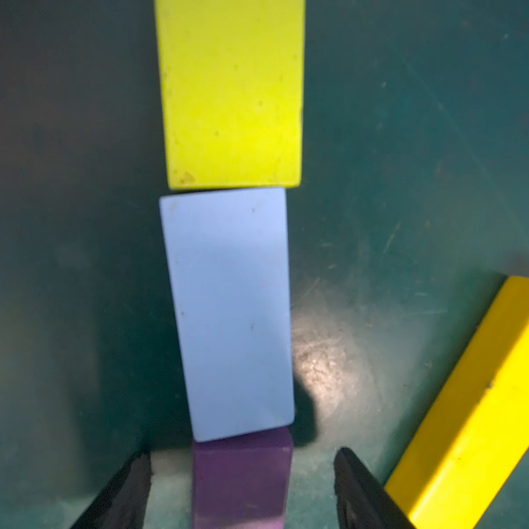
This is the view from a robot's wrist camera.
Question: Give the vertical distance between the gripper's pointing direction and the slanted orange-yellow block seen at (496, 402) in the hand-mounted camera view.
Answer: up 1.2 cm

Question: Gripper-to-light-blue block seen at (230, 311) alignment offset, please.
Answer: left 0.3 cm and up 4.9 cm

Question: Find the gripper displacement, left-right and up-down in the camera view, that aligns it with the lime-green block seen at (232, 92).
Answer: left 0.2 cm and up 9.3 cm

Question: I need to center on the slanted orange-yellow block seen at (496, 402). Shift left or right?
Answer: right

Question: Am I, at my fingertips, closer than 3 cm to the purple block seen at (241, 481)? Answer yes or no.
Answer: yes

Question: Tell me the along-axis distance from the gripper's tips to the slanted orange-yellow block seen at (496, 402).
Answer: 0.7 cm

